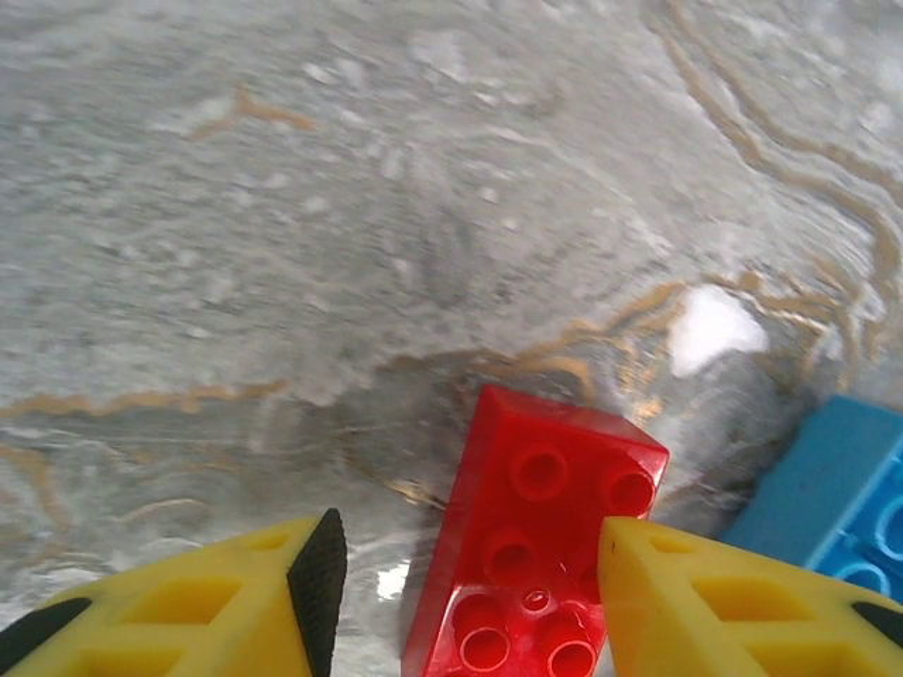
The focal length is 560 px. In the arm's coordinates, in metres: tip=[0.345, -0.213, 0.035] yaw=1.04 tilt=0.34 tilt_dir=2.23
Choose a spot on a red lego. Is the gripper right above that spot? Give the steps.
Red lego: at (510, 598)
Where the gripper would land: (462, 533)
Gap right in the image ≈ 0.009 m
Gap up in the image ≈ -0.013 m
Image right, in the arm's axes = (cos(yaw), sin(yaw)) = (cos(1.04), sin(1.04)) = (0.506, 0.862)
Image up, in the arm's axes = (-sin(yaw), cos(yaw)) = (-0.862, 0.506)
Move = gap right × image right + gap up × image up = 0.009 × (0.506, 0.862) + (-0.013) × (-0.862, 0.506) = (0.016, 0.001) m
Goal = tip + move = (0.345, -0.213) + (0.016, 0.001) = (0.361, -0.212) m
Distance to move = √(0.016² + 0.001²) = 0.016 m
Lined up (within 0.02 m)? 0.016 < 0.02, so yes
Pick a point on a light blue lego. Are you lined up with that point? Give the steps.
Light blue lego: at (823, 514)
Where the gripper would land: (462, 533)
Gap right in the image ≈ 0.068 m
Gap up in the image ≈ 0.001 m
Image right, in the arm's axes = (cos(yaw), sin(yaw)) = (cos(1.04), sin(1.04)) = (0.506, 0.862)
Image up, in the arm's axes = (-sin(yaw), cos(yaw)) = (-0.862, 0.506)
Move = gap right × image right + gap up × image up = 0.068 × (0.506, 0.862) + 0.001 × (-0.862, 0.506) = (0.034, 0.059) m
Goal = tip + move = (0.345, -0.213) + (0.034, 0.059) = (0.379, -0.154) m
Distance to move = √(0.034² + 0.059²) = 0.068 m
Lined up (within 0.02 m)? 0.068 ≥ 0.02, so no
